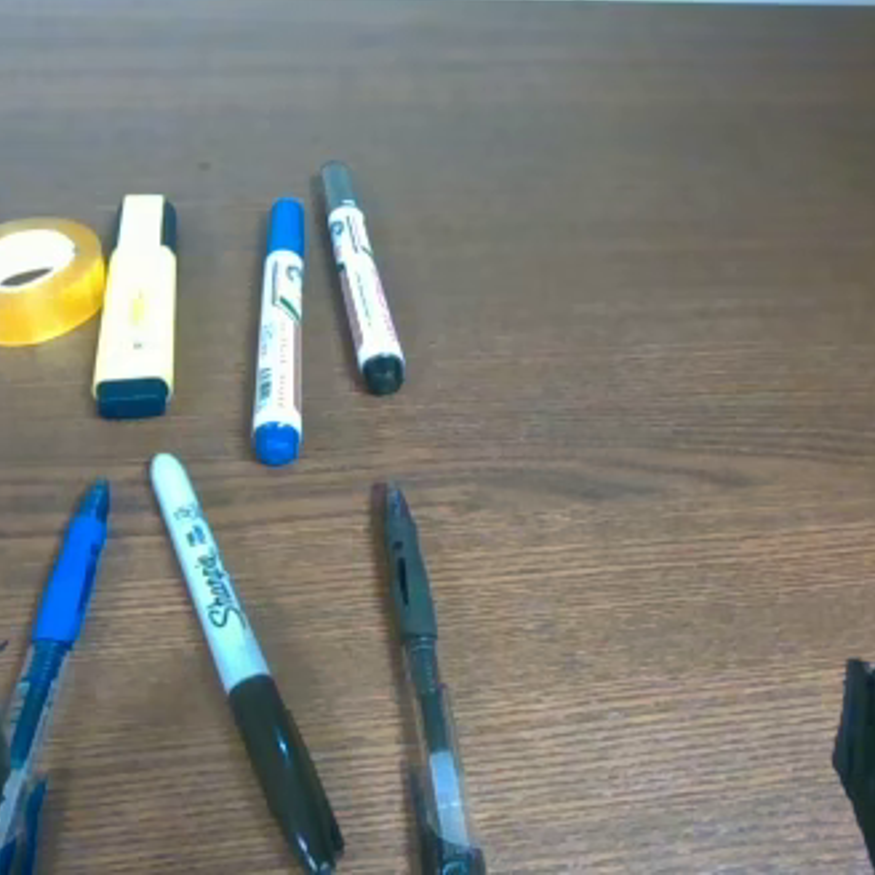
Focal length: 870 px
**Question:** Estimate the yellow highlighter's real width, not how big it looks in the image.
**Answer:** 2.5 centimetres

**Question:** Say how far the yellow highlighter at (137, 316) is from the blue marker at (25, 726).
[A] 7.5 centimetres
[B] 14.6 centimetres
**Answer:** B

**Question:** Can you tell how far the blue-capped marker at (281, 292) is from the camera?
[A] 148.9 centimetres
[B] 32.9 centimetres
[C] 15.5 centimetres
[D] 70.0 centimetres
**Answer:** B

